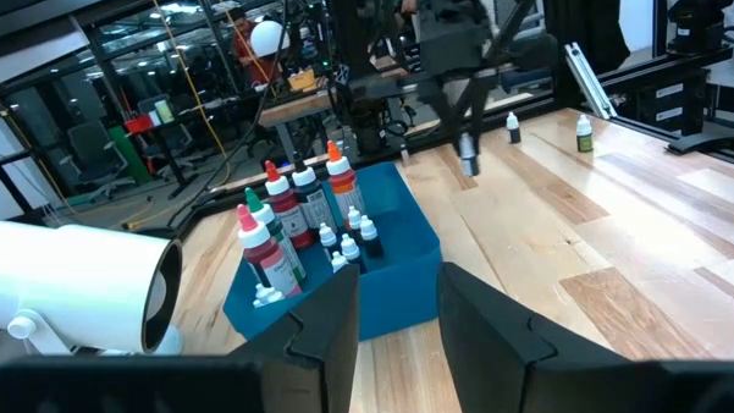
Operator: The point at (685, 298) and the point at (616, 170): which of them is farther from the lens?
1) the point at (616, 170)
2) the point at (685, 298)
Robot: 1)
Operator: Check which of the point at (177, 254) and the point at (496, 302) is farther from the camera.
1) the point at (496, 302)
2) the point at (177, 254)
Robot: 2)
Operator: Please estimate how far the point at (496, 302) lies from the point at (508, 141).
1) 63.3 centimetres
2) 30.0 centimetres
Robot: 1)
